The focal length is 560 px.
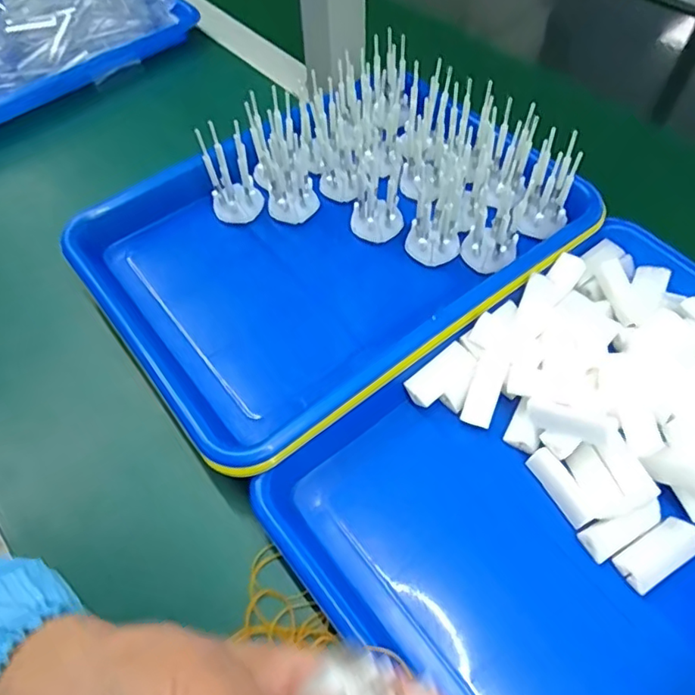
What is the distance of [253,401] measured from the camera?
0.354 metres

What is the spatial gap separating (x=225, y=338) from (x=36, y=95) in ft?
1.235

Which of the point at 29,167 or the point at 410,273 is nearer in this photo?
the point at 410,273

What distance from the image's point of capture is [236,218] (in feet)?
1.442

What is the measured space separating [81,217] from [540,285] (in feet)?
1.088

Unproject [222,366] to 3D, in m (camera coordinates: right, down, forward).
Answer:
(-0.083, 0.012, 0.373)

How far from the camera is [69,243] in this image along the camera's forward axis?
0.401 m

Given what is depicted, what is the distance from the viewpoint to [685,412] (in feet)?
1.093

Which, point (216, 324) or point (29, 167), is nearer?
point (216, 324)

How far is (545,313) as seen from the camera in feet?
1.190

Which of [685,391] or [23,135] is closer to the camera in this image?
[685,391]

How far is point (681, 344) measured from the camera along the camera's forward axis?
347mm

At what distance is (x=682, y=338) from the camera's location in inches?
13.72

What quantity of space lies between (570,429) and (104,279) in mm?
322

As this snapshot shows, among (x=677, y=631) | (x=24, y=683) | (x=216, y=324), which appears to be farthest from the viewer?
(x=216, y=324)

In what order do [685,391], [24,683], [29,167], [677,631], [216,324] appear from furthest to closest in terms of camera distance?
[29,167] > [216,324] > [685,391] > [677,631] > [24,683]

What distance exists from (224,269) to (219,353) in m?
0.074

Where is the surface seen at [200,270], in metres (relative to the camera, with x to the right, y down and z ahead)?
(-0.109, -0.057, 0.415)

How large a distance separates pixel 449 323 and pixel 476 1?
204.2 centimetres

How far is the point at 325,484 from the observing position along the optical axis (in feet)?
1.099

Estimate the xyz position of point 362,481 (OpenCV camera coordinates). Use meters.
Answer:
(0.009, 0.082, 0.341)

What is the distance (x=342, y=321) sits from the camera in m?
0.384

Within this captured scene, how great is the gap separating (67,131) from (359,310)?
1.248ft
